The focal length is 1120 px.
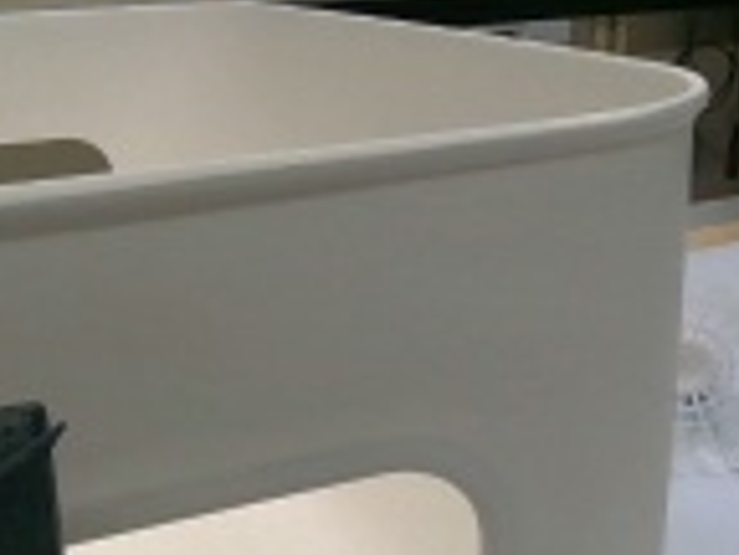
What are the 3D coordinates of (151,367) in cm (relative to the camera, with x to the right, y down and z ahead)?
(-2.1, 0.9, 10.9)

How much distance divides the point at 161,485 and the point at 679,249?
0.236ft

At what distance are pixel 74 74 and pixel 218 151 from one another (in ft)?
0.155

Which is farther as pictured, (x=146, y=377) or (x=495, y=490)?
(x=495, y=490)

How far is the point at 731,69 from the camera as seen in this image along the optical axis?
177.0 cm

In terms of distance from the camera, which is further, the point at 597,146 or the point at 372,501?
the point at 372,501

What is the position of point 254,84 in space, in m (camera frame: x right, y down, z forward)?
(-0.033, -0.055, 0.332)

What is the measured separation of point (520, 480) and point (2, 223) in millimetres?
65

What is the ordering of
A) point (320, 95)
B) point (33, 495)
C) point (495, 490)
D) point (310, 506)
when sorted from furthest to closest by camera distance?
point (310, 506) > point (320, 95) > point (495, 490) > point (33, 495)

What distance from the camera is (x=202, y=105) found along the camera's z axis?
35.1 cm

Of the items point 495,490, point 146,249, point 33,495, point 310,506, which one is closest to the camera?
point 33,495

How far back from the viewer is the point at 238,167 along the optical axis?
10.7 centimetres

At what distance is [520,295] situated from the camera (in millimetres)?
124

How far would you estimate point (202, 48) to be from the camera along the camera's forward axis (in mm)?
348

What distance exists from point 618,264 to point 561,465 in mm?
25

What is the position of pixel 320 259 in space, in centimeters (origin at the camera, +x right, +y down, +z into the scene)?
(-0.5, -0.2, 11.3)

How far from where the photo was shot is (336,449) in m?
0.119

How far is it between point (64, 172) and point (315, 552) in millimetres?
141

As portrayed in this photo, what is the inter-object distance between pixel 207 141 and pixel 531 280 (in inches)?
9.50

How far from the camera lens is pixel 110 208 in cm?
10.3

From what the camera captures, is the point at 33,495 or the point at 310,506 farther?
the point at 310,506

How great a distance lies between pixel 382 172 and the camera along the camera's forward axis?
113 mm

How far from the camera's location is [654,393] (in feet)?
0.472
